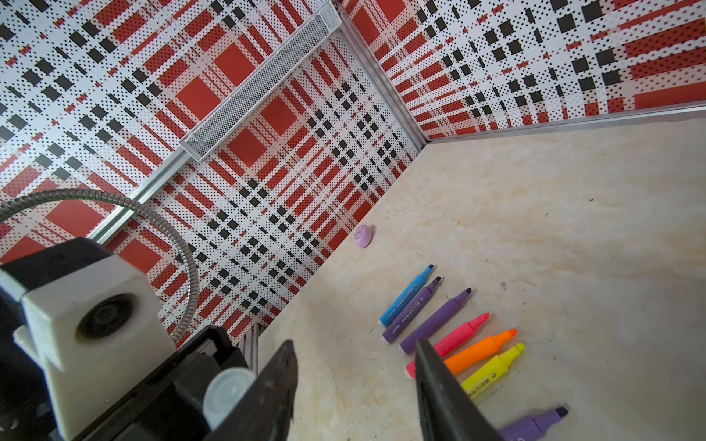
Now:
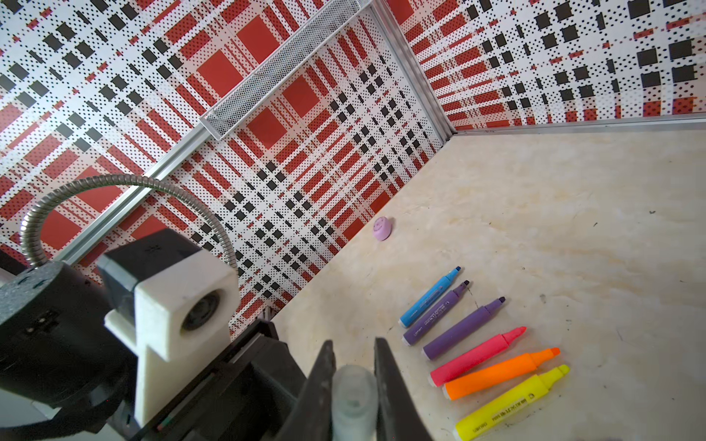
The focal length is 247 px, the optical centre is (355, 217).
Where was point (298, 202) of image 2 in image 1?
[281, 216]
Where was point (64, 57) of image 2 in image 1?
[43, 91]
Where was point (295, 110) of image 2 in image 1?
[273, 129]
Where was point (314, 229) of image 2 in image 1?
[299, 242]
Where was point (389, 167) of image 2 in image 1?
[369, 177]
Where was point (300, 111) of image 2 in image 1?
[279, 129]
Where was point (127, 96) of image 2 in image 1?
[107, 124]
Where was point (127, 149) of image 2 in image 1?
[107, 175]
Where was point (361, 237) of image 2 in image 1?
[345, 246]
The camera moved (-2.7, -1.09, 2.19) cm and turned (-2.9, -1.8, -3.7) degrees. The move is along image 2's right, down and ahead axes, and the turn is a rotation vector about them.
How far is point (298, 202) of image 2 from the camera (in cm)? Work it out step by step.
Match in image 1: (281, 216)
Lens distortion: small
With the camera's turn undone = (281, 216) rotated by (2.9, 1.8, 3.7) degrees = (290, 199)
Disparity in x = 290 - 298 = -8 px, too small to triangulate
Estimated depth ≈ 68.1 cm
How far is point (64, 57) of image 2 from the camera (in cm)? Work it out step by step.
Match in image 1: (43, 91)
Lens distortion: small, but non-square pixels can throw off triangulation
Estimated depth ≈ 46.7 cm
